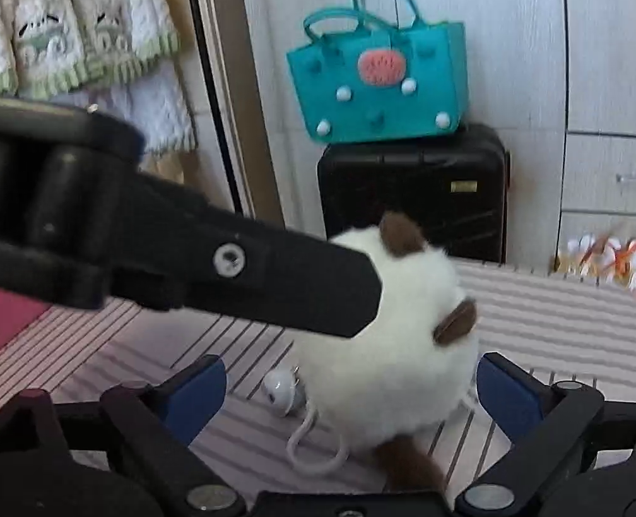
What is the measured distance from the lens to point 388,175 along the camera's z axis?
31.52 inches

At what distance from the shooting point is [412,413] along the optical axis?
0.146 metres

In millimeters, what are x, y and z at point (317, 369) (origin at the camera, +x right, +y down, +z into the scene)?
(0, 36, 152)

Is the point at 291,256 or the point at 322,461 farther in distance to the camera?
the point at 322,461

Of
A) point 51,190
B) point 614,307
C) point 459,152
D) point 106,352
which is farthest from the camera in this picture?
point 459,152

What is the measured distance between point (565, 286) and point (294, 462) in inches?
6.56

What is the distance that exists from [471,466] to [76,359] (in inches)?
8.19

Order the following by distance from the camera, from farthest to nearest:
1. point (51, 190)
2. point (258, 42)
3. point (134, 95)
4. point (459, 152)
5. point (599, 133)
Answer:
point (134, 95)
point (258, 42)
point (599, 133)
point (459, 152)
point (51, 190)

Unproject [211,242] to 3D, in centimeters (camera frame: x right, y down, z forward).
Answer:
(-1.7, -0.3, 7.6)

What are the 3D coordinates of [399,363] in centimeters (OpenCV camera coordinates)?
(2.5, 3.3, 14.2)

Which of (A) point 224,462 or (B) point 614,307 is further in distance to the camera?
(B) point 614,307

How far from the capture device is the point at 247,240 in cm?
8.3

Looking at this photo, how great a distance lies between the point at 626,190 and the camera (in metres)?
0.850

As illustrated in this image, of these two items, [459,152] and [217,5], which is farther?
[217,5]

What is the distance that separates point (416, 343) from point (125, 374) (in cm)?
15.2

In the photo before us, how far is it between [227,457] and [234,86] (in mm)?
1185

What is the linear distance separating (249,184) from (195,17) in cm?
56.8

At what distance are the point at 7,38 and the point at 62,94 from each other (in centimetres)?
19.1

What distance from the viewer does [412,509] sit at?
5.8 centimetres

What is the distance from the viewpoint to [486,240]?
0.812 meters

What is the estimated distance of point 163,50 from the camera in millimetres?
1027

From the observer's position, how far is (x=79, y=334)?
254mm

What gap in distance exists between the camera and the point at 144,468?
0.223 feet
